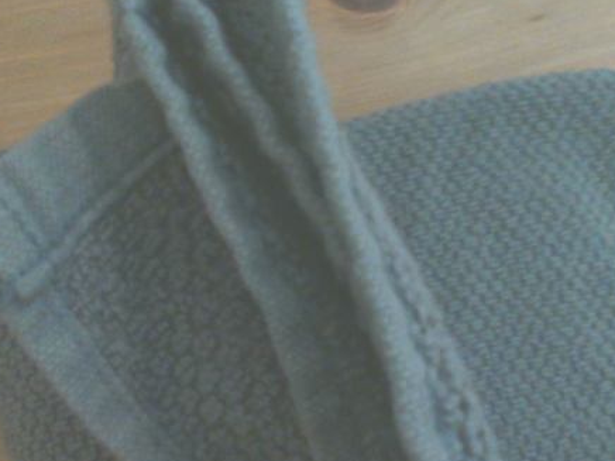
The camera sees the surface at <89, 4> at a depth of 29 centimetres.
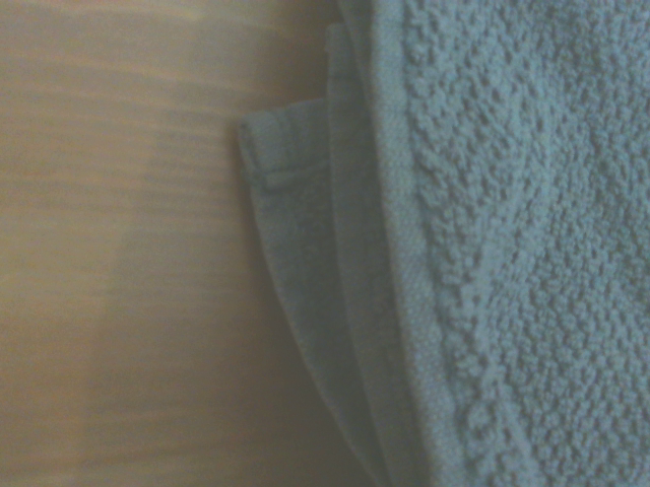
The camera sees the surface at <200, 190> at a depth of 13 centimetres.
